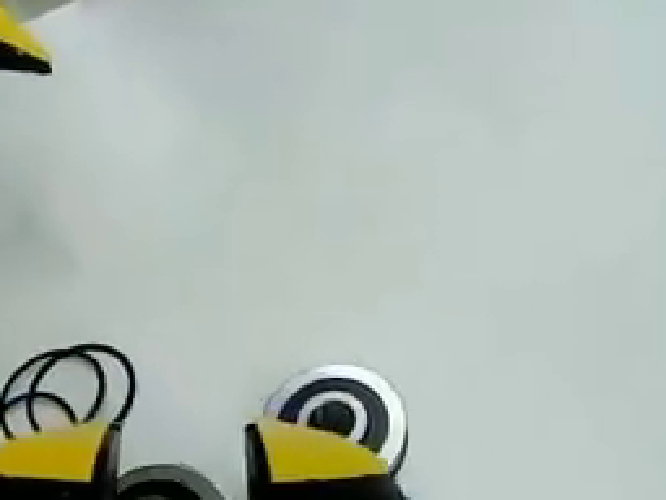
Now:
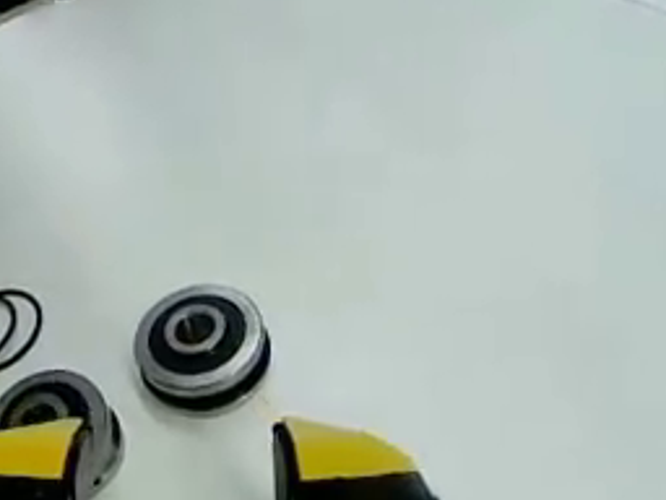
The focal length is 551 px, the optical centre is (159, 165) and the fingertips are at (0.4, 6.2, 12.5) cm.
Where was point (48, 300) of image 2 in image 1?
[137, 358]
